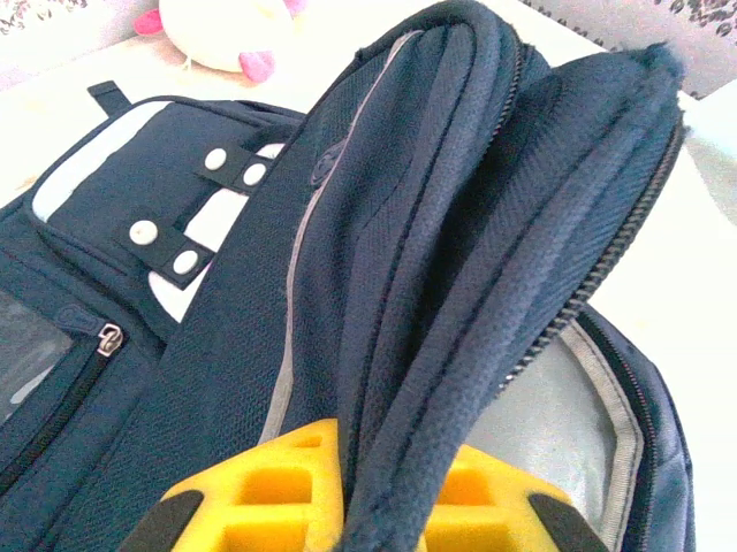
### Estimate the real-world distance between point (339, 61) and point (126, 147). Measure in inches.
10.8 inches

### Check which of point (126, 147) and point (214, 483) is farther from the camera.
Point (126, 147)

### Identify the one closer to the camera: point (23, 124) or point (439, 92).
Point (439, 92)

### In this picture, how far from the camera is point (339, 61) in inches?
19.2 inches

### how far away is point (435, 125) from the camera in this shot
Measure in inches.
3.5 inches

